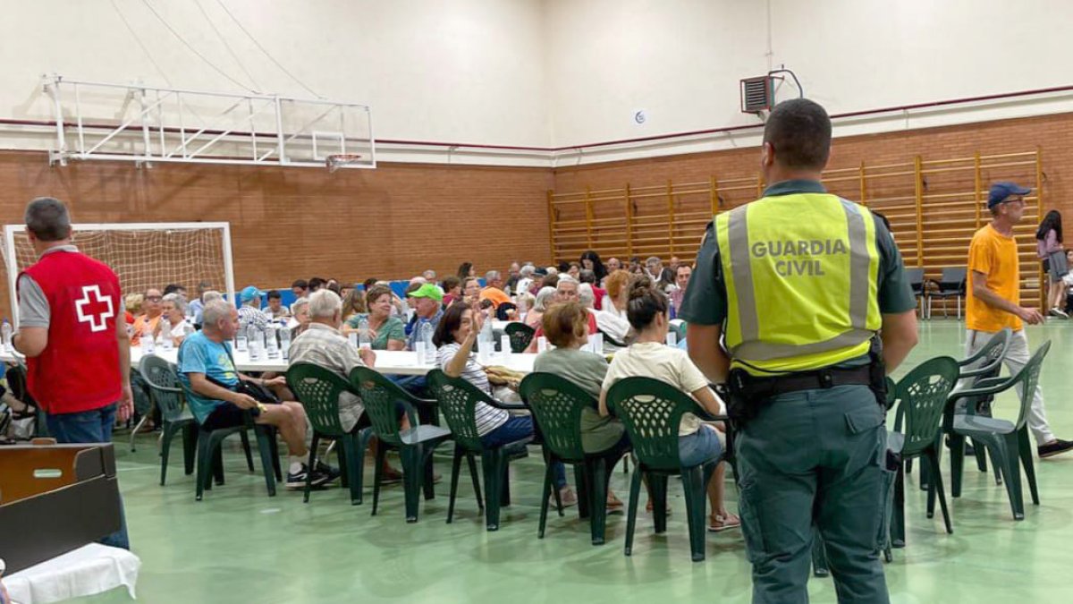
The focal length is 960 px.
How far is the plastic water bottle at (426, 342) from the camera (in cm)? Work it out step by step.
Edge pixels: (424, 321), (426, 364)
True size ≈ 30.6 cm
Size in pixels = √((426 - 424)² + (364 - 321)²) = 43 px
Distance from the camera = focal length · true size / size in pixels = 960 · 30.6 / 43 = 683.2 cm
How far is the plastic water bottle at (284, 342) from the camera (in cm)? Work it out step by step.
Edge pixels: (284, 326), (287, 359)
True size ≈ 26.8 cm
Size in pixels = √((287 - 284)² + (359 - 326)²) = 33 px
Distance from the camera = focal length · true size / size in pixels = 960 · 26.8 / 33 = 779.6 cm
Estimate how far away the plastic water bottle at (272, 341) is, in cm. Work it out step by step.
Edge pixels: (269, 324), (275, 358)
True size ≈ 27.5 cm
Size in pixels = √((275 - 269)² + (358 - 324)²) = 35 px
Distance from the camera = focal length · true size / size in pixels = 960 · 27.5 / 35 = 754.3 cm
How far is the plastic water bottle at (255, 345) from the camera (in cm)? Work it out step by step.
Edge pixels: (255, 325), (256, 360)
True size ≈ 27.7 cm
Size in pixels = √((256 - 255)² + (360 - 325)²) = 35 px
Distance from the camera = focal length · true size / size in pixels = 960 · 27.7 / 35 = 759.8 cm
